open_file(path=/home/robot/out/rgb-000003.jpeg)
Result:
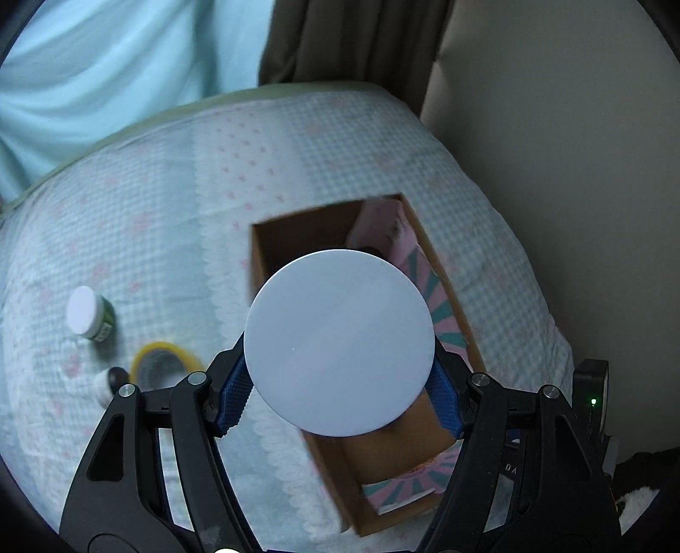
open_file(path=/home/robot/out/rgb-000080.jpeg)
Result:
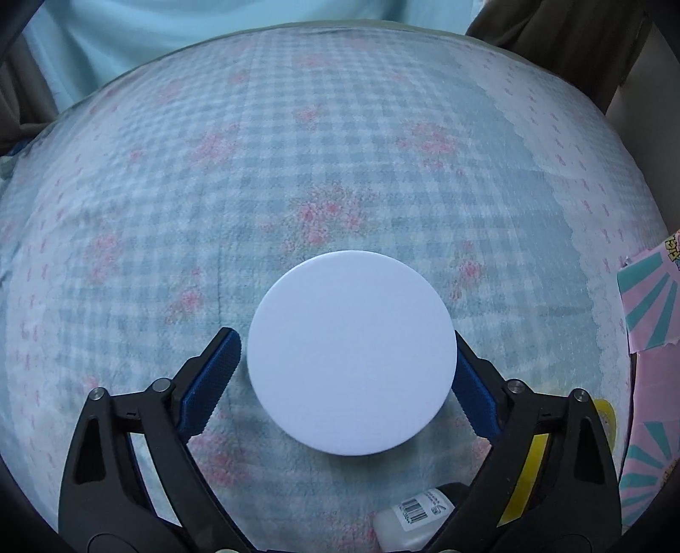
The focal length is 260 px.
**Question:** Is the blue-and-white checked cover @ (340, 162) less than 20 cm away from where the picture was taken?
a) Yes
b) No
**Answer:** a

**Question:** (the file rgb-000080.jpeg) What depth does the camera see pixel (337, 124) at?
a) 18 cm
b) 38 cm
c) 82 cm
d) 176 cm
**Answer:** a

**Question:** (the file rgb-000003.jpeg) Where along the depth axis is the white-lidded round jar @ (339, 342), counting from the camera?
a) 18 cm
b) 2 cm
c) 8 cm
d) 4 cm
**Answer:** c

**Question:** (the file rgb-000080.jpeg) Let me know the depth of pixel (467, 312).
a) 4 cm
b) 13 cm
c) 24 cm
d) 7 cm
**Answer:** b

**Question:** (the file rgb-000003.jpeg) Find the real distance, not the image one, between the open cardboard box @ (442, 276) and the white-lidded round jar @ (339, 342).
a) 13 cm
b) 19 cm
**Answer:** b

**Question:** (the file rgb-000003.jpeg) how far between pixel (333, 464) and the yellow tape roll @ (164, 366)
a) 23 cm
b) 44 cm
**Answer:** a

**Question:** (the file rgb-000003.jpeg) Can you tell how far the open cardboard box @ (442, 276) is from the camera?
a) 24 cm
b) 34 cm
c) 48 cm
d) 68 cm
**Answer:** a

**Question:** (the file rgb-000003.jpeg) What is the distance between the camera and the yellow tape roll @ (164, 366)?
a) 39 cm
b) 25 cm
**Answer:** b

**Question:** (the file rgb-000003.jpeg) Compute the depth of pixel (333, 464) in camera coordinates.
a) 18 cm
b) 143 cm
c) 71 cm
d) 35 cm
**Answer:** a

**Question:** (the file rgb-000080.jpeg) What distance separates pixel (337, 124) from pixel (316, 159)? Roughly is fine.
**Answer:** 4 cm

